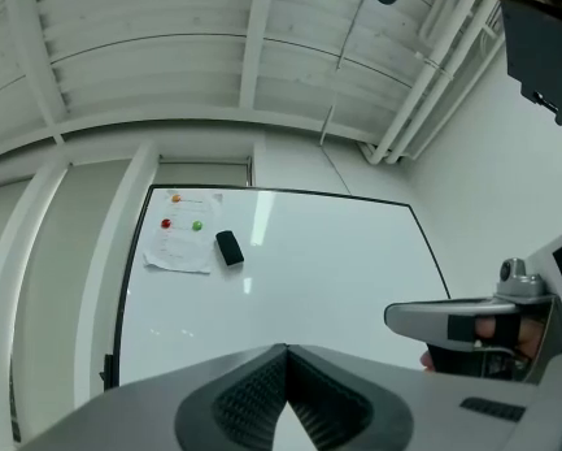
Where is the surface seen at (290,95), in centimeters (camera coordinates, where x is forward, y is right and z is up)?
(153.7, 7.1, 110.9)

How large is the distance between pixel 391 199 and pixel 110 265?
196.6 cm

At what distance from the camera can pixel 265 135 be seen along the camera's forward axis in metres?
1.618

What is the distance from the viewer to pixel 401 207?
3.037 ft

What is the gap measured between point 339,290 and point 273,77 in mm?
1636

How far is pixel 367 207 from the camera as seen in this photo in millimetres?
850

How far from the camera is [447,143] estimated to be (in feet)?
4.495

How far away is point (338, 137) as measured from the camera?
1.908 metres

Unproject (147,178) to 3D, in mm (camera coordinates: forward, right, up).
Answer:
(1276, -969, 362)

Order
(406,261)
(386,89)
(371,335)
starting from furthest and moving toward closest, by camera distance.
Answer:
(386,89)
(406,261)
(371,335)

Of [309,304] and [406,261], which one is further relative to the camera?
[406,261]

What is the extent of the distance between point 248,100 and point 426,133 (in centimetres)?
159.9

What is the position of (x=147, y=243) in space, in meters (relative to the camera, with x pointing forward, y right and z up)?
(0.536, -0.412, -0.047)

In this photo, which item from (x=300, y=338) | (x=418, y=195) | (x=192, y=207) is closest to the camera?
(x=300, y=338)

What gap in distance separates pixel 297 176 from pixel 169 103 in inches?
47.77

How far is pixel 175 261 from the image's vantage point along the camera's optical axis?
524 mm

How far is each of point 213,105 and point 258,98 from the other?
1.275ft

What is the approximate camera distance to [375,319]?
54.0cm

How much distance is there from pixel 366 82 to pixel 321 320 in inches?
74.90

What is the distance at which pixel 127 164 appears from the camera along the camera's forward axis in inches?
53.35

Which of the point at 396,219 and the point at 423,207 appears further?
the point at 423,207

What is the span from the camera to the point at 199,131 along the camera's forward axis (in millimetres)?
1464
